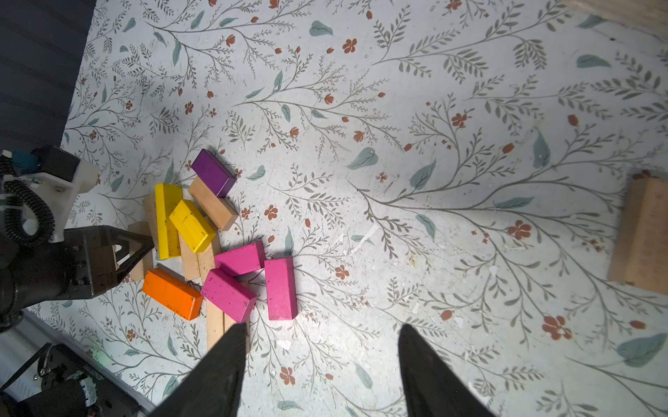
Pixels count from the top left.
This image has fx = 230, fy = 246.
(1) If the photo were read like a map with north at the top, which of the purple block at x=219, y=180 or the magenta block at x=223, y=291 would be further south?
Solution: the magenta block
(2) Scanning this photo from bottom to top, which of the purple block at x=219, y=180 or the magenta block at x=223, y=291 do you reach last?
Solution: the purple block
